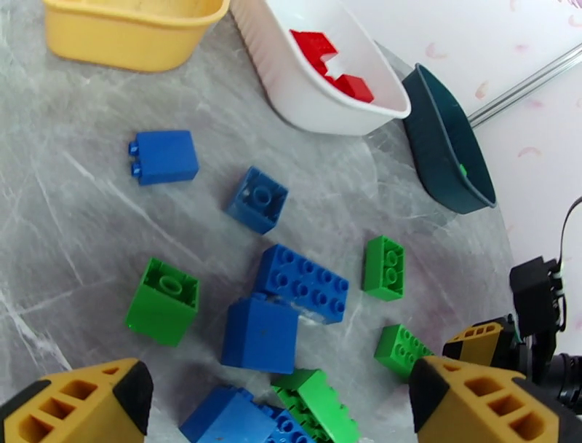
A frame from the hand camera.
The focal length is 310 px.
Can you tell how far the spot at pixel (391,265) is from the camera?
25.0cm
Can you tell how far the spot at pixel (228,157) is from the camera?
22.1cm
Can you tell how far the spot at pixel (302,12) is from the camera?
34.9cm
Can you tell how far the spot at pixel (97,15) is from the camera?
12.8cm
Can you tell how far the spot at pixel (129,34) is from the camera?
15.3cm
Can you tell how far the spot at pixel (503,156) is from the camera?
65.2cm
